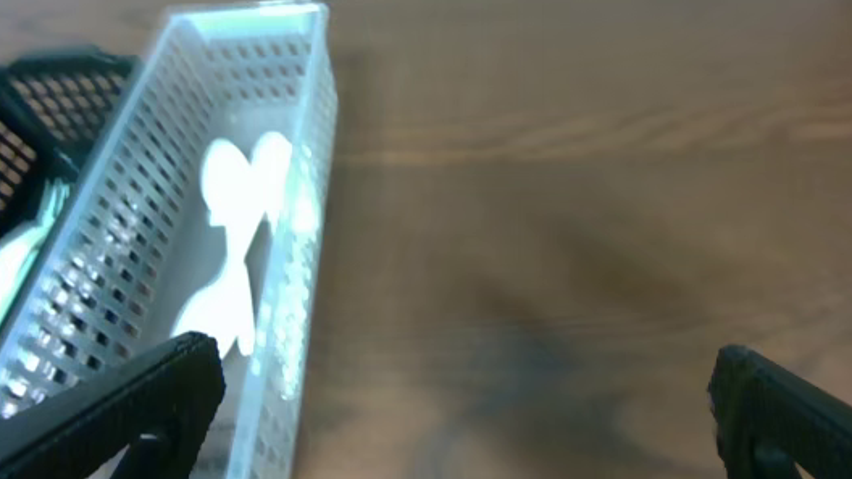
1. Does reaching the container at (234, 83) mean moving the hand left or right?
left
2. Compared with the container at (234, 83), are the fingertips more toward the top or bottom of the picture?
bottom
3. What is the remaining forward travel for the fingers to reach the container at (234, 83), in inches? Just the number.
14.1
